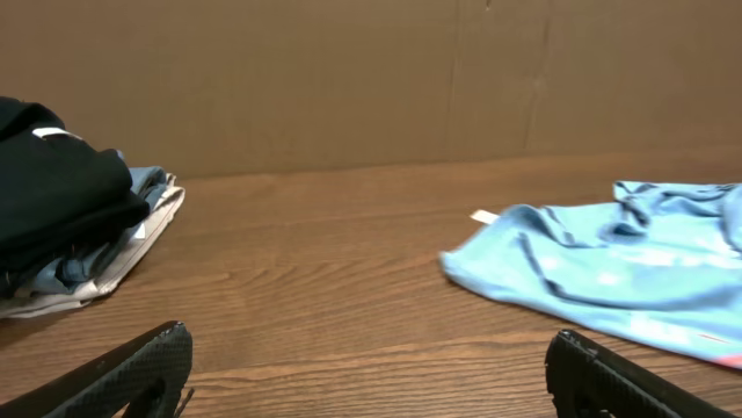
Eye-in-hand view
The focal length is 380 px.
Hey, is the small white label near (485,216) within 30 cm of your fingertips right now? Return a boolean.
False
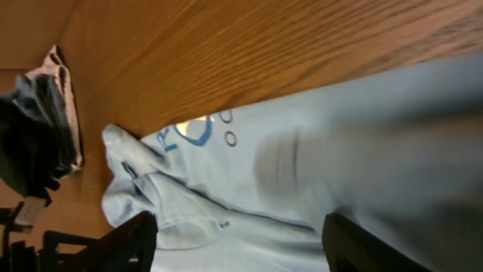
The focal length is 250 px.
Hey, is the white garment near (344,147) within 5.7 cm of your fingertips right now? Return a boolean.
False
